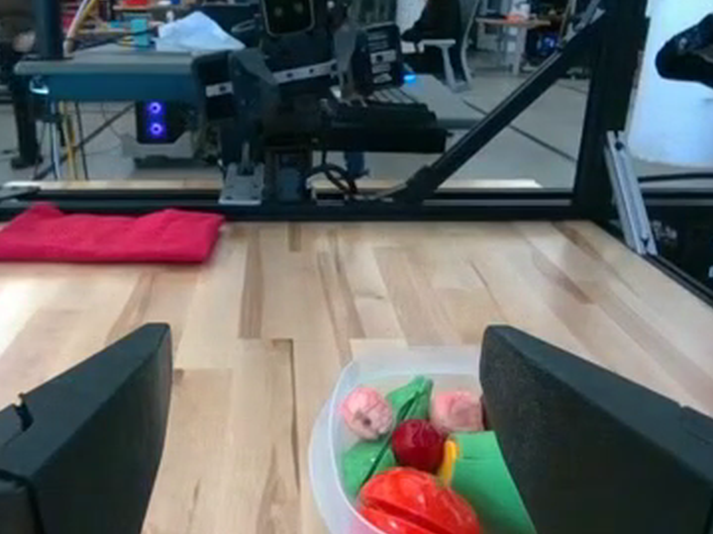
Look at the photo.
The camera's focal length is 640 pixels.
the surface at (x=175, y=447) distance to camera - 40.0 centimetres
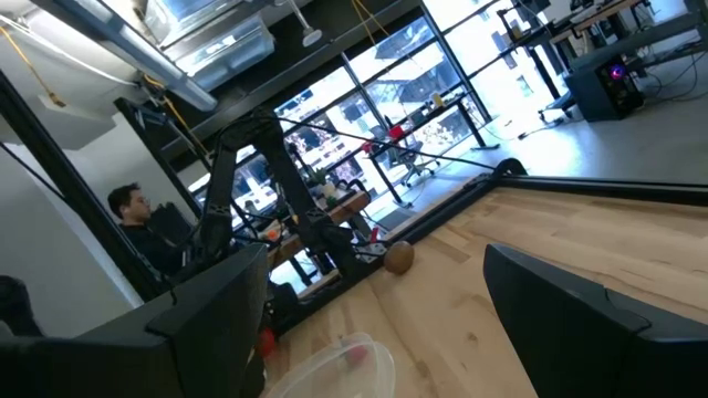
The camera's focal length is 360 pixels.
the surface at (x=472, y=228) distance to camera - 66.6 centimetres
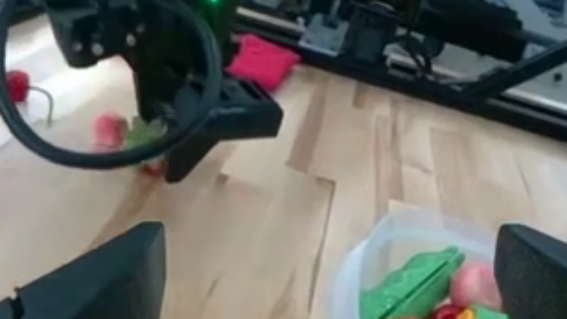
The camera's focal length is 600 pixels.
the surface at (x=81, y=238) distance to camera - 34.9 centimetres
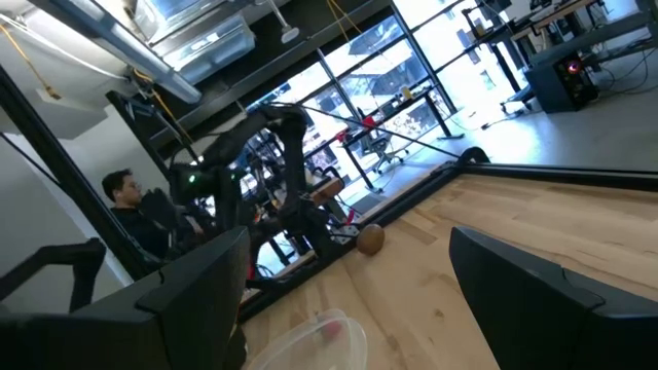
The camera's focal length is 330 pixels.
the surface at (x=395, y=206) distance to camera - 80.2 centimetres
